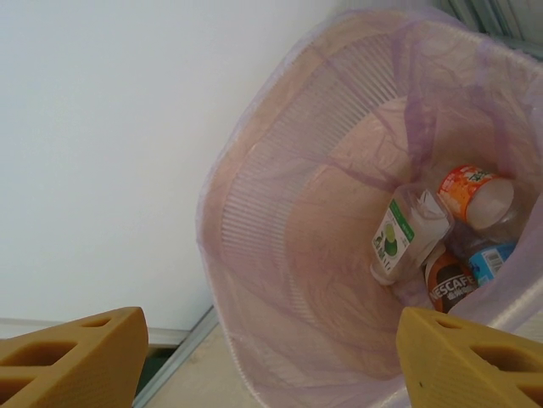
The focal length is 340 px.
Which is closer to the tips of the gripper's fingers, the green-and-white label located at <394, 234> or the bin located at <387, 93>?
The bin.
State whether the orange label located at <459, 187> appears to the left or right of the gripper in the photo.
Right.
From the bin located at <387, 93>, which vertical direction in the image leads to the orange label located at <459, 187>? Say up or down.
Down.
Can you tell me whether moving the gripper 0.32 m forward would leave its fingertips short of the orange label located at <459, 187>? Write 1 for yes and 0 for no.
0
